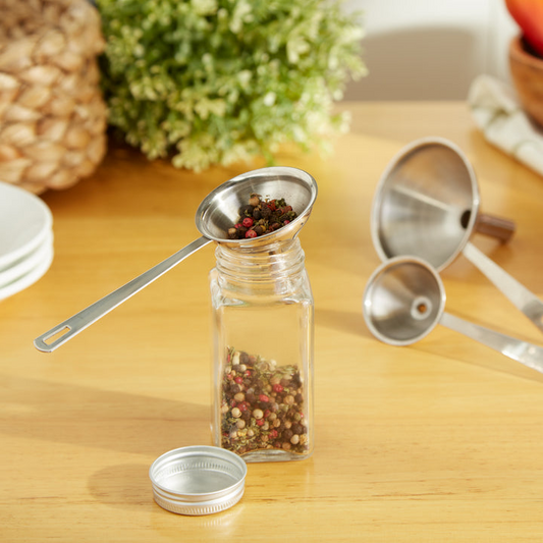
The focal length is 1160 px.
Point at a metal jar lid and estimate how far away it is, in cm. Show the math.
Location: (198, 480)
Edges: (151, 482), (245, 477)
Apparent size = √((245 − 151)² + (482 − 477)²) = 94 px
Physical size ≈ 4.2 cm
Distance from the camera = focal length × physical size ÷ apparent size = 1160 × 4.2 ÷ 94 = 51.8 cm
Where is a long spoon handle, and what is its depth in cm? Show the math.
Location: (111, 300)
Edges: (38, 348), (207, 238)
Apparent size = √((207 − 38)² + (348 − 238)²) = 202 px
Physical size ≈ 8.5 cm
Distance from the camera = focal length × physical size ÷ apparent size = 1160 × 8.5 ÷ 202 = 48.8 cm
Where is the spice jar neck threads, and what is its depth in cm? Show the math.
Location: (262, 267)
Edges: (216, 268), (304, 266)
Apparent size = √((304 − 216)² + (268 − 266)²) = 88 px
Physical size ≈ 3.9 cm
Distance from the camera = focal length × physical size ÷ apparent size = 1160 × 3.9 ÷ 88 = 51.4 cm
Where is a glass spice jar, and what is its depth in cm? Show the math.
Location: (263, 351)
Edges: (261, 246), (265, 459)
Apparent size = √((265 − 261)² + (459 − 246)²) = 213 px
Physical size ≈ 9.9 cm
Distance from the camera = focal length × physical size ÷ apparent size = 1160 × 9.9 ÷ 213 = 53.9 cm
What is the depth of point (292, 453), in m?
0.54
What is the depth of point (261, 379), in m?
0.53
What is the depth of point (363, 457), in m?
0.55
